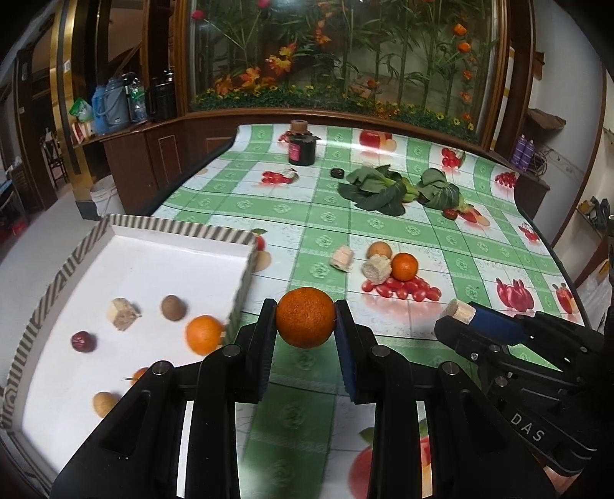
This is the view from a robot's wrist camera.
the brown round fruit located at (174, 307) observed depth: 18.4 cm
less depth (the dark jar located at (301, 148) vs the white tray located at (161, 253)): the white tray
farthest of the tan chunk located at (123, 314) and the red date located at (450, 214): the red date
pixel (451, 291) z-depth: 23.8 cm
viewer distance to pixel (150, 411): 4.6 cm
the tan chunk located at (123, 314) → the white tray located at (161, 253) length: 9.8 cm
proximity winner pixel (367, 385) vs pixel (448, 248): pixel (367, 385)
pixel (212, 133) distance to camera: 114.5 cm
